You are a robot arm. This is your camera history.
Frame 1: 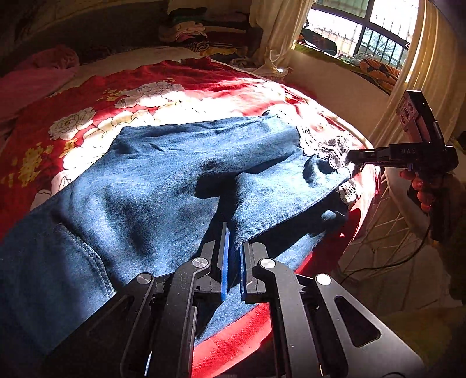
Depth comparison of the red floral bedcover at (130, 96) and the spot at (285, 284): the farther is the red floral bedcover at (130, 96).
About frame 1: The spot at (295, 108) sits 37.5 cm from the camera.
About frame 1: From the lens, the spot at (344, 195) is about 22.1 cm away.
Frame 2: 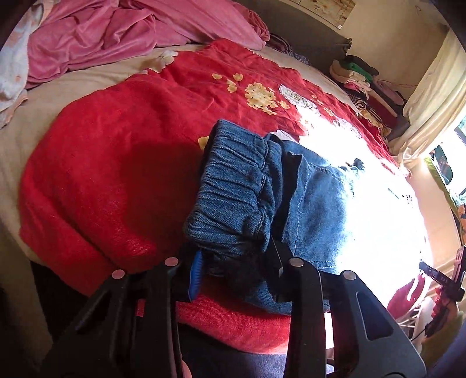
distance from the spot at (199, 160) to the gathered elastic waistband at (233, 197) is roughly 6.7 cm
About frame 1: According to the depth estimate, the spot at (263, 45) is 129.9 cm from the camera.
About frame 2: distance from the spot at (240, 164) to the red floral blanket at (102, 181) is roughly 10.0 cm
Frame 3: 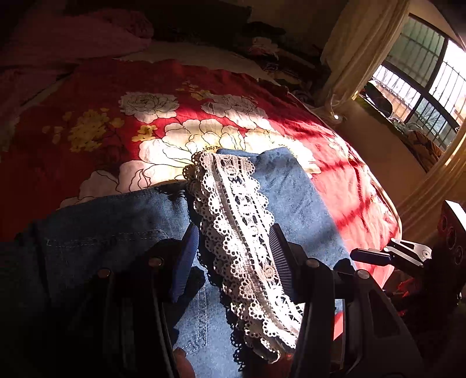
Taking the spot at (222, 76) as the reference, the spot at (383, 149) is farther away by 63.5 cm.
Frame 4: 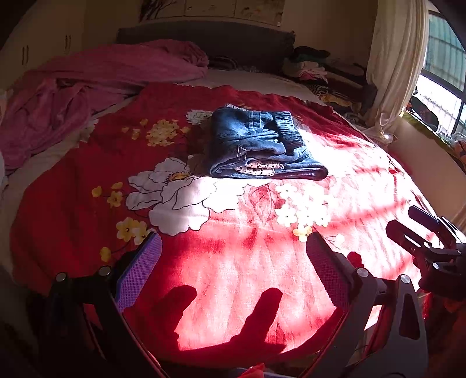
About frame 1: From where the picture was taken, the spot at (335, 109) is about 130.5 cm away.
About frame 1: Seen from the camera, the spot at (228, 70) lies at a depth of 51.4 cm.
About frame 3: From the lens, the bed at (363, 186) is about 33.1 cm away.
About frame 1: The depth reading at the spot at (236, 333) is 10.4 cm.
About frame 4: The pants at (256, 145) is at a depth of 21.8 cm.
